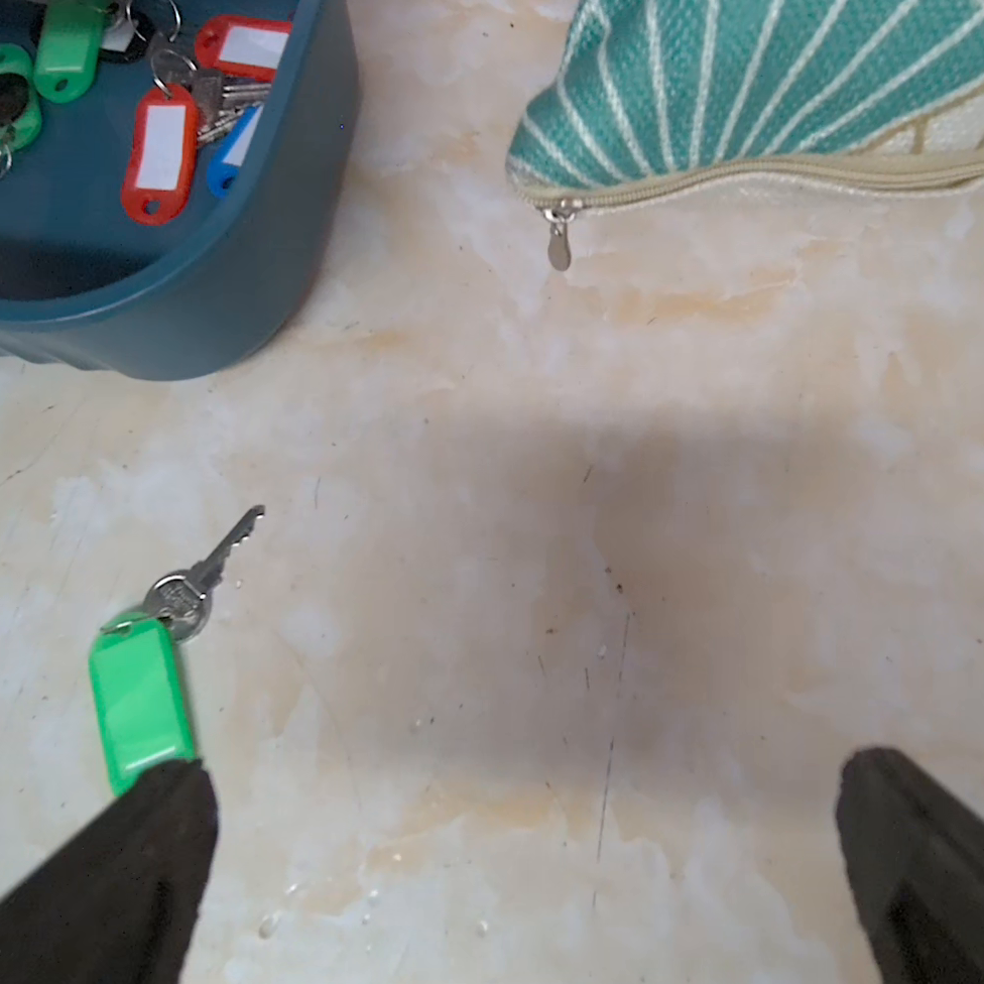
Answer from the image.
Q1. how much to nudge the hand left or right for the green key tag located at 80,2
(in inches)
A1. 6.7 in left.

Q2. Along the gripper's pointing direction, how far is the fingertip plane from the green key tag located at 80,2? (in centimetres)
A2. 23.3 cm.

